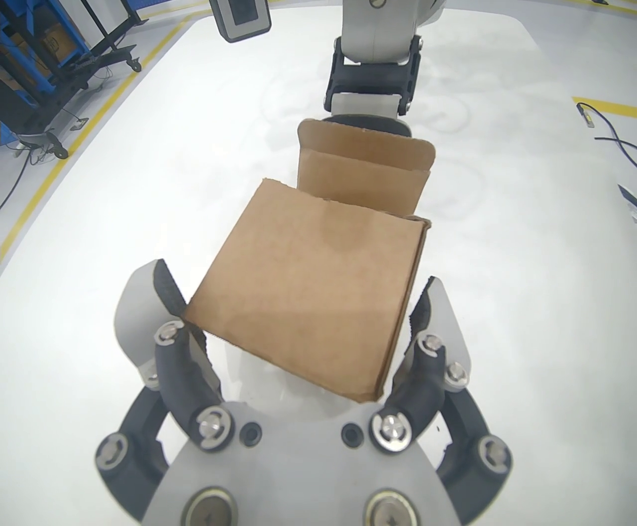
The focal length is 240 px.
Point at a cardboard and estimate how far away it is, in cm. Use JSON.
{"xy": [308, 284], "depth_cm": 9.9}
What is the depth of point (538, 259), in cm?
17.0
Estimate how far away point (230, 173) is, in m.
0.240
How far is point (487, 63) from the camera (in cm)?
28.4
